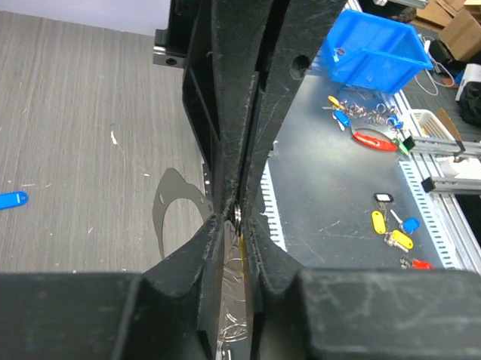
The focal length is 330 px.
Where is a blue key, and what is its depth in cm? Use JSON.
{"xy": [0, 201], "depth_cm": 44.8}
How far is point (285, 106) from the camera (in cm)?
13.8
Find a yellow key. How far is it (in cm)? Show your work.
Position in the image: (400, 237)
Opposite edges: (392, 232), (412, 246)
Size in pixels = √((412 - 392)² + (246 - 232)²) = 24 px
Real size ≈ 4.8 cm
Distance from the camera = focal length · real size / size in pixels = 330 · 4.8 / 24 = 66.0 cm
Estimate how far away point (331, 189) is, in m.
0.646
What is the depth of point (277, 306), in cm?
4.8
